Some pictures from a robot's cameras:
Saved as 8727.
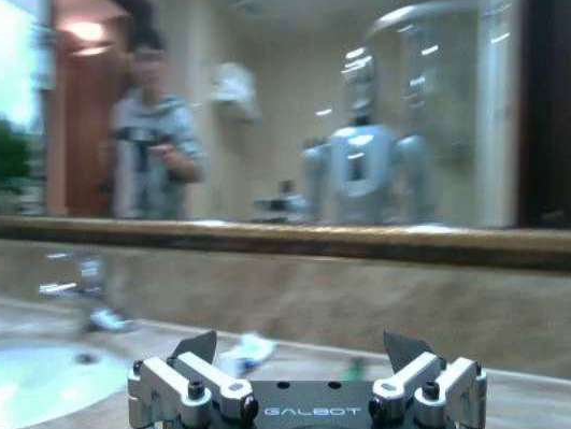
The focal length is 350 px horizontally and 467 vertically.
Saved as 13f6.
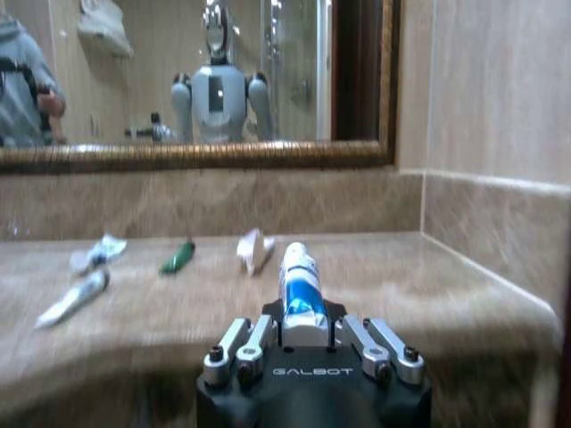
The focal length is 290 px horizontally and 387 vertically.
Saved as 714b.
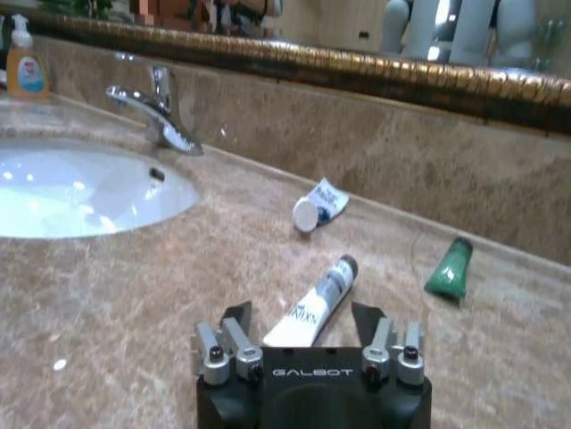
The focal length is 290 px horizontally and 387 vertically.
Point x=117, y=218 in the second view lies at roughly 72 centimetres from the camera.
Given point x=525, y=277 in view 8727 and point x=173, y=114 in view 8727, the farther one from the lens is point x=173, y=114 in view 8727.
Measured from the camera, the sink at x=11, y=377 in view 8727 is 53 centimetres away.
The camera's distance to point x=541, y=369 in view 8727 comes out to 55 centimetres.
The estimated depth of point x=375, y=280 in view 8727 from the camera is 64 centimetres.
